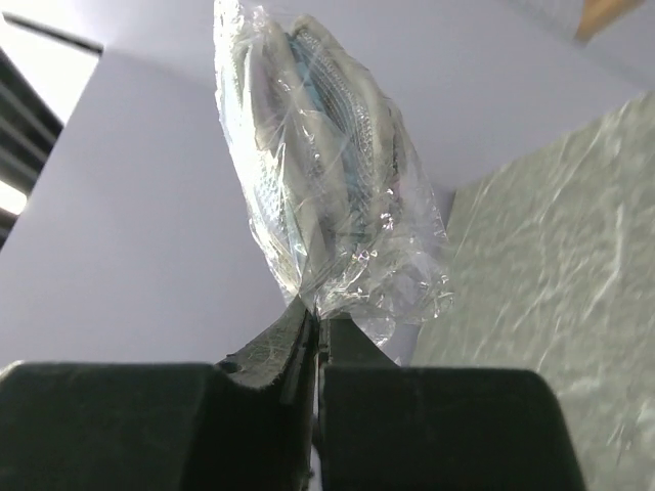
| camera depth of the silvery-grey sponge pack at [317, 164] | 12.6 centimeters |
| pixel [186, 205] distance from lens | 88.0 centimeters |
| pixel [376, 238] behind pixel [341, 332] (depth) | 3.2 centimeters |
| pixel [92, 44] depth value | 90.2 centimeters |
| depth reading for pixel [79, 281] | 81.0 centimeters |
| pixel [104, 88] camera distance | 88.2 centimeters |
